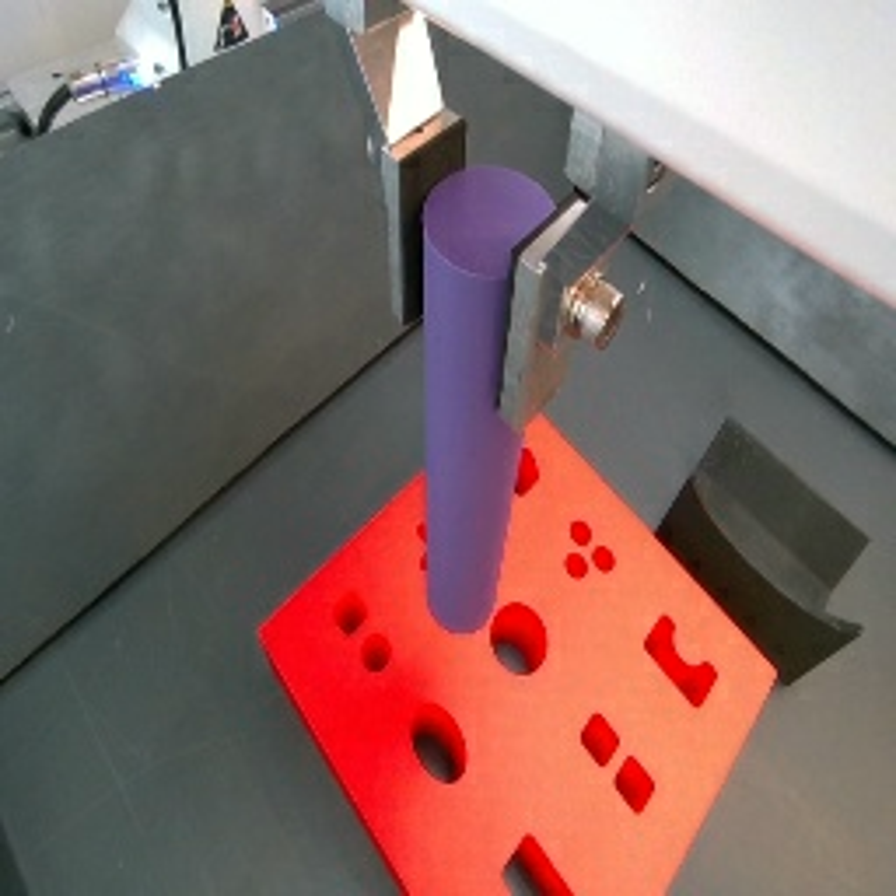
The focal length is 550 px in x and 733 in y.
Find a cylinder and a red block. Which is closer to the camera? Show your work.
Cylinder: pixel (474, 222), depth ≈ 13.7 cm
Red block: pixel (631, 733), depth ≈ 32.0 cm
Depths: 13.7 < 32.0
Closer to the camera: cylinder
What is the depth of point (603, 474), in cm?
46.0
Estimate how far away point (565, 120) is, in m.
0.609
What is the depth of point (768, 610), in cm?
37.4
